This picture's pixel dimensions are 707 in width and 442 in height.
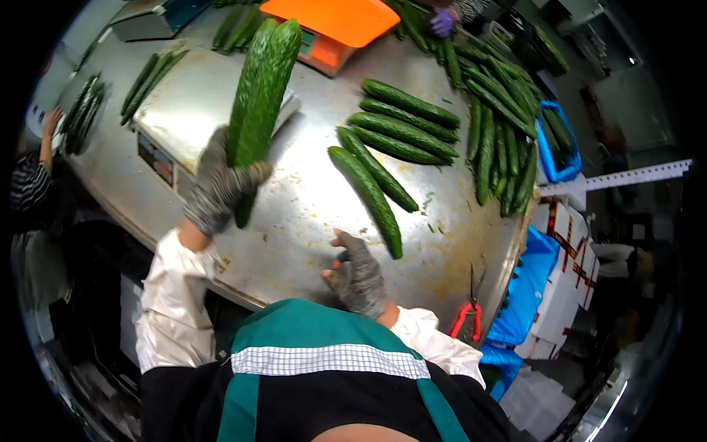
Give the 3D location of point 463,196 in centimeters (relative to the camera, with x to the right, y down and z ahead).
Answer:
(28.1, -6.7, 52.6)

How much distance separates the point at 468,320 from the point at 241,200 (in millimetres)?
600

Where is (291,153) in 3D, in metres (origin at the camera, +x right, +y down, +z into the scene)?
(-0.133, -0.148, 0.457)

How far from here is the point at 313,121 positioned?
46.3 centimetres

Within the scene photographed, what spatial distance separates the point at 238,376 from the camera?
0.15 m

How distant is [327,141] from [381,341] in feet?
1.32

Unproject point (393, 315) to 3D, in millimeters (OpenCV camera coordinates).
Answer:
(64, 149, 339)

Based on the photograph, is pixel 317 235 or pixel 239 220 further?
pixel 317 235

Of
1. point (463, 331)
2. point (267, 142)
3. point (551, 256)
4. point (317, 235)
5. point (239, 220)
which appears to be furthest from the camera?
point (551, 256)

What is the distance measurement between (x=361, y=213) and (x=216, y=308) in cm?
104.8

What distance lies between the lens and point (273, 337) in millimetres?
210

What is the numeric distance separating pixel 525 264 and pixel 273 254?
1.04 metres

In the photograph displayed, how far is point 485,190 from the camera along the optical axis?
50.6 cm

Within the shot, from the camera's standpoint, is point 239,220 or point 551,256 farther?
point 551,256

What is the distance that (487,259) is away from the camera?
0.54 metres

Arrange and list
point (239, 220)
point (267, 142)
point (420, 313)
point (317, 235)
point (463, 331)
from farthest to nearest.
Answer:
point (463, 331) → point (317, 235) → point (420, 313) → point (239, 220) → point (267, 142)

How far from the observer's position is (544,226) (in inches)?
36.11

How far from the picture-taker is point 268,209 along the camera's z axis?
0.45m

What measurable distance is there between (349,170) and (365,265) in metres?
0.21

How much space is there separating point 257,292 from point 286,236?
0.449ft

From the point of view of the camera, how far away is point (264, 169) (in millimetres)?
210

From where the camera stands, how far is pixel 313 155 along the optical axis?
18.29 inches

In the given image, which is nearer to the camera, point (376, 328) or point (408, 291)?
point (376, 328)
